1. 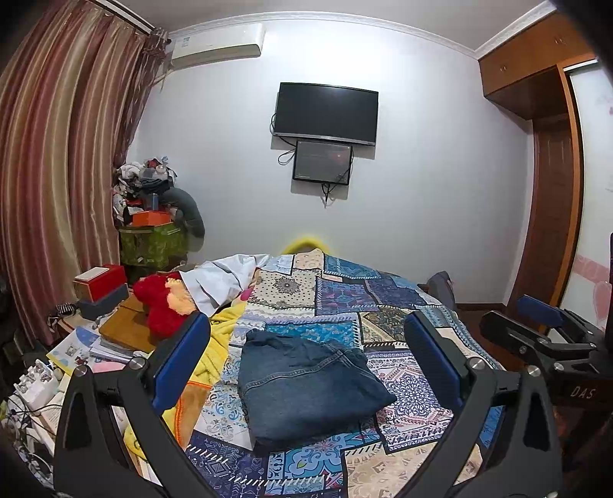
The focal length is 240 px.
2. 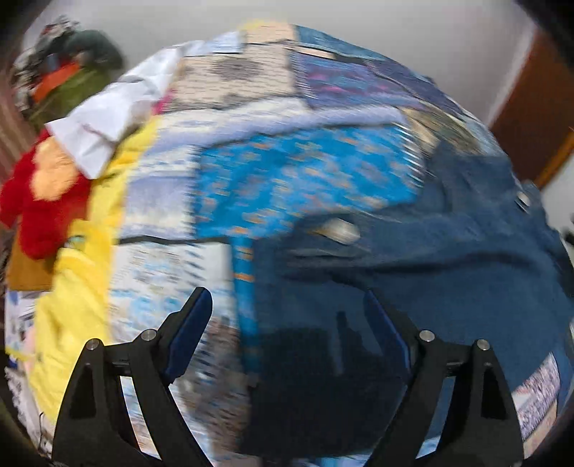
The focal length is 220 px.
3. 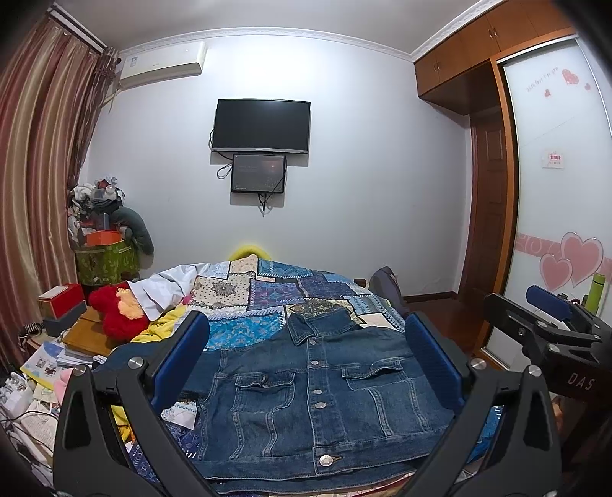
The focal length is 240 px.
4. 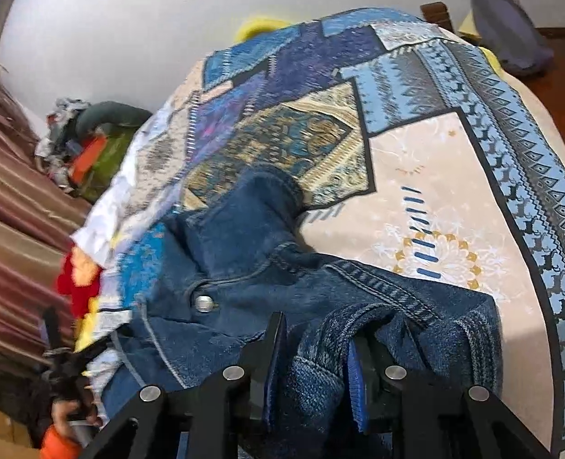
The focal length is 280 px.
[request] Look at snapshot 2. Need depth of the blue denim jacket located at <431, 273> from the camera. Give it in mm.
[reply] The depth is 173 mm.
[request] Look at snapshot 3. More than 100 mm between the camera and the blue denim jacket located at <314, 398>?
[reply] yep
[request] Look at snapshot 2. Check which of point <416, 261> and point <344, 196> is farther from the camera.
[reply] The farther one is point <344, 196>.
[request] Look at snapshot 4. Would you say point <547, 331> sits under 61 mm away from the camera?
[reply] nope
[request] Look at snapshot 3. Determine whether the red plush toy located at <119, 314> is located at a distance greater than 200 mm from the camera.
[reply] yep
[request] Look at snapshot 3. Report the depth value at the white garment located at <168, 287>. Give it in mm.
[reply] The depth is 844 mm.
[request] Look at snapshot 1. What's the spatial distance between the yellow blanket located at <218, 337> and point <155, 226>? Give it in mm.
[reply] They're about 1222 mm apart.
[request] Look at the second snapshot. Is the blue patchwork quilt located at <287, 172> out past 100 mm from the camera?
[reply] yep
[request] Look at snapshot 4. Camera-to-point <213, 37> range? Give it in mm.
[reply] About 1157 mm.
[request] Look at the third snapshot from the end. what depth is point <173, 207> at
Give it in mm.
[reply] Close to 197 mm.
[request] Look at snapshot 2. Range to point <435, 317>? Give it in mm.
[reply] Roughly 151 mm.
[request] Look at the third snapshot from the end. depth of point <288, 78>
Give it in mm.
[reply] 346 mm.
